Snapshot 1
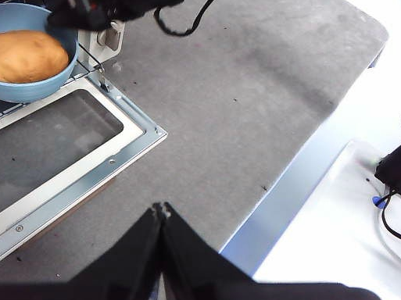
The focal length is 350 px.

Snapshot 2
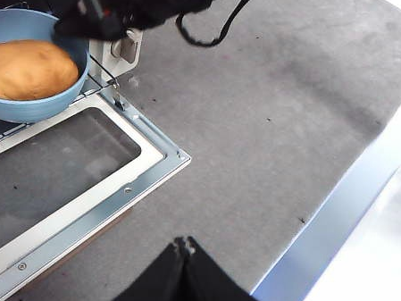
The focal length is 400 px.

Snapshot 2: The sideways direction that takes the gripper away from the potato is right.
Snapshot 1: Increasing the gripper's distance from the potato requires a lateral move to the right.
